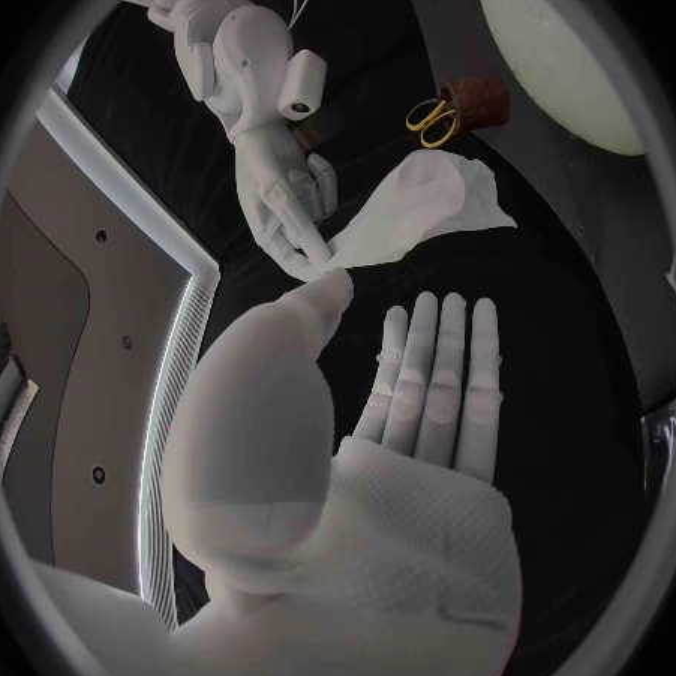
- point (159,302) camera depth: 998 mm
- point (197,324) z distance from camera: 1216 mm
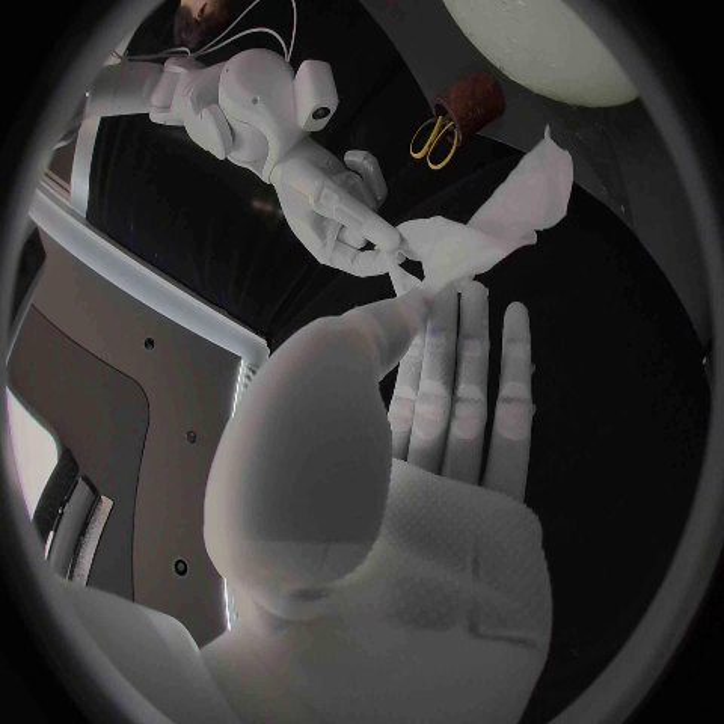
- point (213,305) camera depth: 1270 mm
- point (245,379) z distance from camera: 1345 mm
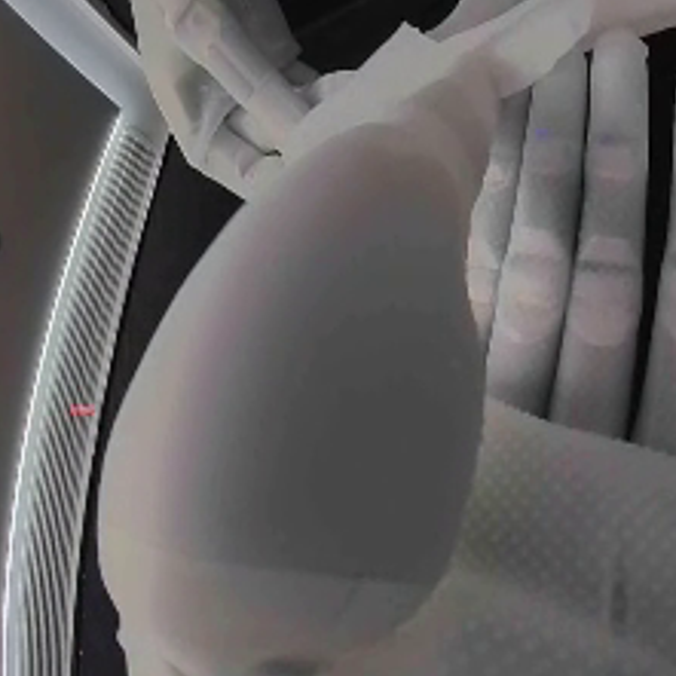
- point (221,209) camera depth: 1072 mm
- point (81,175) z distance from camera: 1229 mm
